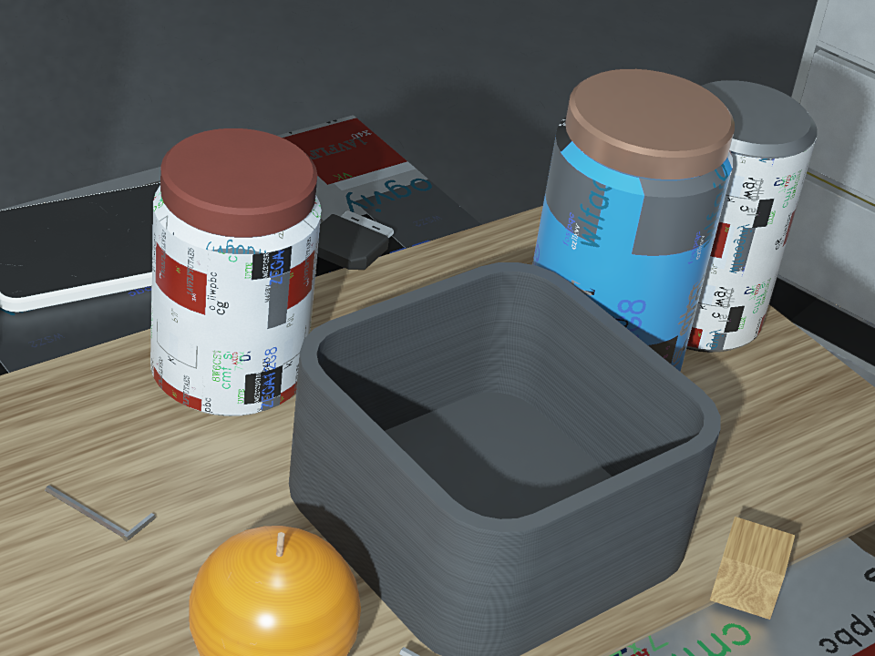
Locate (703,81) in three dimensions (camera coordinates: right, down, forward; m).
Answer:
(0.412, -0.383, 2.718)

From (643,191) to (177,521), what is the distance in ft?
0.79

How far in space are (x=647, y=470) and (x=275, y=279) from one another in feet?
0.59

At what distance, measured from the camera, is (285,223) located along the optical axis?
736 millimetres

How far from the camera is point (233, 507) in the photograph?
0.75m

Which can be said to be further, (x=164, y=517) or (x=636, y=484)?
(x=164, y=517)

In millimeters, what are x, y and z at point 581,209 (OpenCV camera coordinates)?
(63, -52, 762)

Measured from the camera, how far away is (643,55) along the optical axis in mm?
2764

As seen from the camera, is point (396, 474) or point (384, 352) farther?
point (384, 352)

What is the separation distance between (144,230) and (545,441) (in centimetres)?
24.1

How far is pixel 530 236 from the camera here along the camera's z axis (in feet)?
3.08

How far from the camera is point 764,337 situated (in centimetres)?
88.9

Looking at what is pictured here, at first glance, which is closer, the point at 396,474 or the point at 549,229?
the point at 396,474

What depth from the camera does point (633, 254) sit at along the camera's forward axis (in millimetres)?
764

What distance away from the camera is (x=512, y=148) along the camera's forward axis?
249.5 centimetres

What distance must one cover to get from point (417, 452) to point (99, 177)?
63.62 inches

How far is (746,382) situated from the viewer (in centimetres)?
85.8
